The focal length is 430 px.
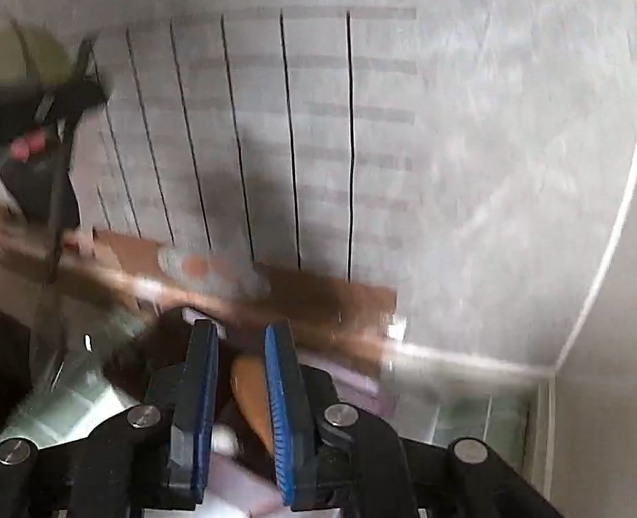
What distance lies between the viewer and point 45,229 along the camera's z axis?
444 millimetres

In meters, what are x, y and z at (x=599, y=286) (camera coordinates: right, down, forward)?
(0.202, 0.024, 0.258)

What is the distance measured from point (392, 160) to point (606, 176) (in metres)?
0.14

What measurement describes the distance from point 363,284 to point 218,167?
5.56 inches

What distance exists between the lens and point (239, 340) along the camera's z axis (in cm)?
30.1

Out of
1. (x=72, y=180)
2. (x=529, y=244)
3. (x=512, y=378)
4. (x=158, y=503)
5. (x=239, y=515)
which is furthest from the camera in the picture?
(x=72, y=180)

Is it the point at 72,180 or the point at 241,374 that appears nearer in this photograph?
the point at 241,374

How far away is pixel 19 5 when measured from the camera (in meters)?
0.26

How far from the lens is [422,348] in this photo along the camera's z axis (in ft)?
1.15

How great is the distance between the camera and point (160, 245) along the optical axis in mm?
384

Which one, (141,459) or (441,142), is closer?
(141,459)

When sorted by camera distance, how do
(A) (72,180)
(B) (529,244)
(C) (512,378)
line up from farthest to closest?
(A) (72,180) → (C) (512,378) → (B) (529,244)

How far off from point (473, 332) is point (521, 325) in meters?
0.04

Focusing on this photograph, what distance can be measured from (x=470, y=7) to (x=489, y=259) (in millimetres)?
163

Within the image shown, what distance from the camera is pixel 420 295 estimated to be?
32.0cm

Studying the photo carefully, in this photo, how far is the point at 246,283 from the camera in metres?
0.37

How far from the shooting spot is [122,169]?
343 millimetres

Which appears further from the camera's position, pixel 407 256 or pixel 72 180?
pixel 72 180

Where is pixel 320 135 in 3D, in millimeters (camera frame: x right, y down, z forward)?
(3, -79, 268)

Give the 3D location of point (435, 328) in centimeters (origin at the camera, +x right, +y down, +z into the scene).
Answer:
(9.5, 5.6, 33.4)

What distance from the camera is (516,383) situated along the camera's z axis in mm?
326

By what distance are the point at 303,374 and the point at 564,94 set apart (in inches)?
8.35

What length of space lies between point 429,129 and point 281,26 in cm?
10.8
